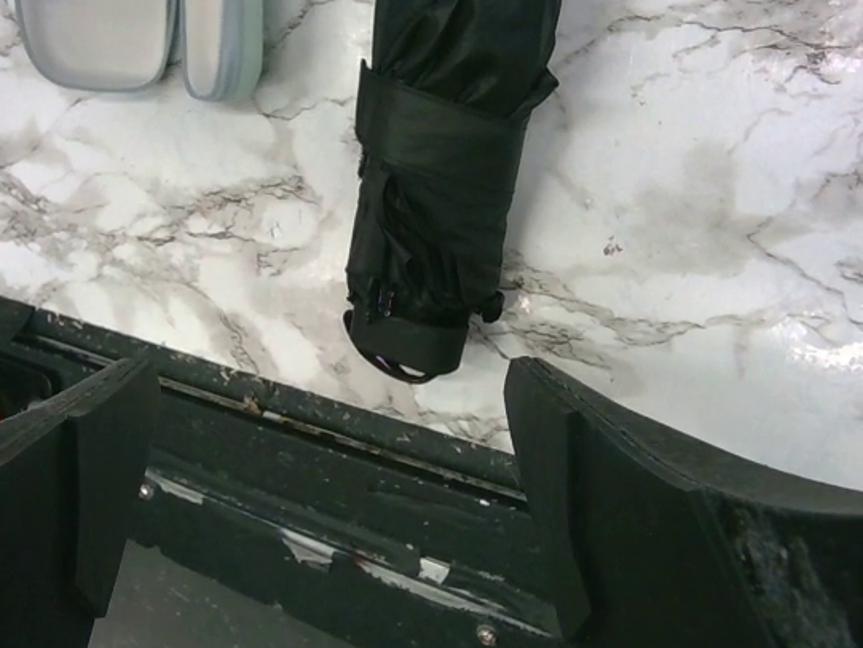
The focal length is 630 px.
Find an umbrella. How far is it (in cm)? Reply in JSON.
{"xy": [453, 85], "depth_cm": 23.0}
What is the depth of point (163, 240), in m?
0.377
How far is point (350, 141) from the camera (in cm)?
30.9
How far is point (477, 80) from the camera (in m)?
0.227
